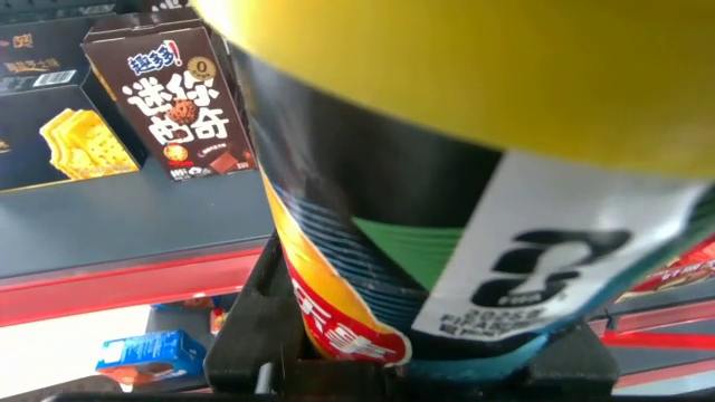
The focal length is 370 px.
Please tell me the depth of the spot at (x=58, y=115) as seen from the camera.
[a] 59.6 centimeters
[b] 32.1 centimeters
b
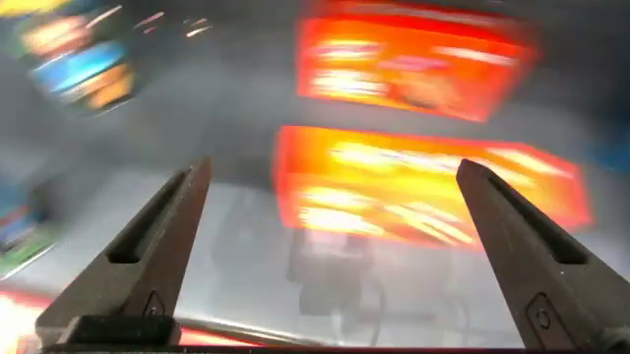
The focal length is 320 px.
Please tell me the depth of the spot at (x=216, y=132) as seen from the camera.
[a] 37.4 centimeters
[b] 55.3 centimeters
a
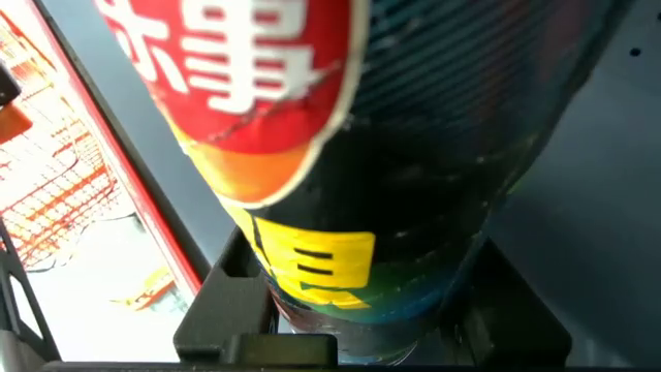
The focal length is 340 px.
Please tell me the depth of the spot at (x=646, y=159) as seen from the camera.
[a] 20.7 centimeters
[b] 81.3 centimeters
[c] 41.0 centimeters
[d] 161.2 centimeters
a
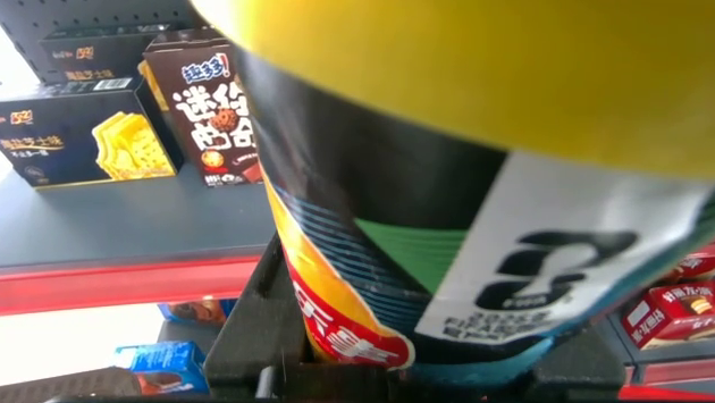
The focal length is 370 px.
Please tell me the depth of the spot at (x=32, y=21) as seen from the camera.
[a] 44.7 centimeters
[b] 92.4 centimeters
a
